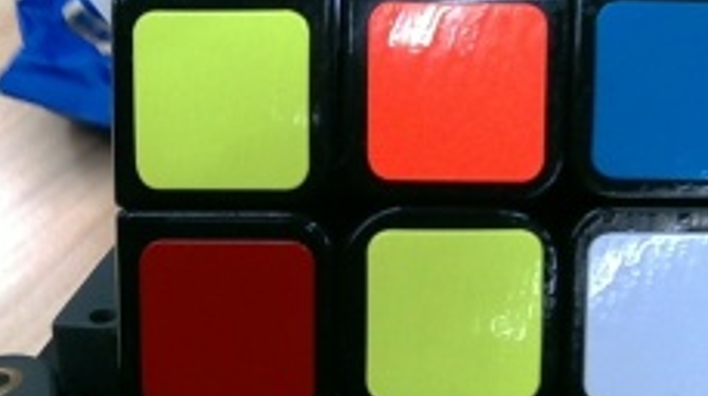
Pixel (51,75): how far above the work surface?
3.5 centimeters.
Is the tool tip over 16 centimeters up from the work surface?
No.
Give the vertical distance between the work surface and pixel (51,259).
0.0 centimeters.
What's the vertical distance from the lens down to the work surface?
15.4 centimeters.
